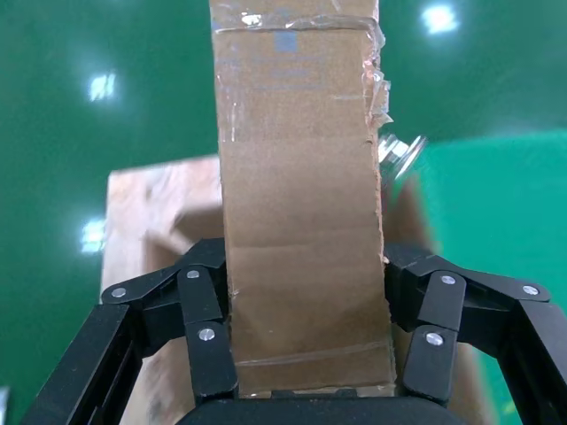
Find the real distance, not the image one, between the spot at (522, 52) and the spot at (61, 50). In inches, please. A rough figure will do.
about 31in
Please report the distance between the lens and the spot at (25, 145). In inches, please. A rough figure will do.
about 26in
How far does the camera sit from the spot at (43, 221)? In inches, please. A rough figure will do.
about 25in
